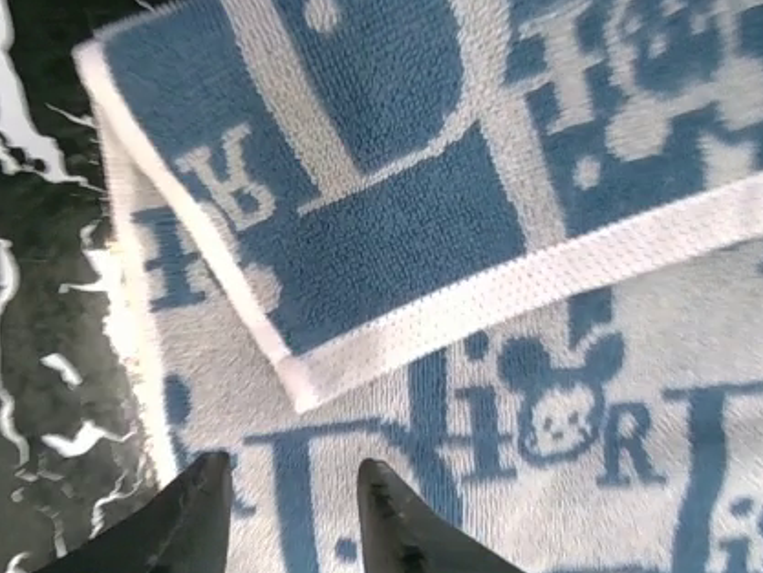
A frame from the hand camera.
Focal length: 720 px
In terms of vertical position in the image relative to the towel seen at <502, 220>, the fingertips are further down.
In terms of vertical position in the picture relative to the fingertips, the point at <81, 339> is further up.
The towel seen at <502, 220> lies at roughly 17.0 cm from the camera.
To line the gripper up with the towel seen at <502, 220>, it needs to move 4.9 cm to the right.
